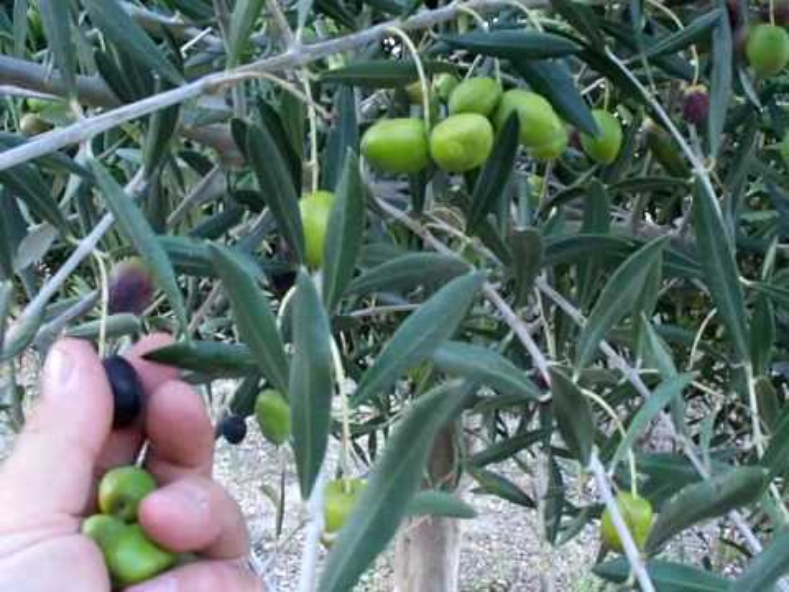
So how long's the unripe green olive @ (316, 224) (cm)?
2.2
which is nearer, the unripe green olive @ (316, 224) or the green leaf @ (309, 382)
green leaf
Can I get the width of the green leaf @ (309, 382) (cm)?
1.0
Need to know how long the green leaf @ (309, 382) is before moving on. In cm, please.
5.4
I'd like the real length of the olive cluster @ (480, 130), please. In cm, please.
7.8
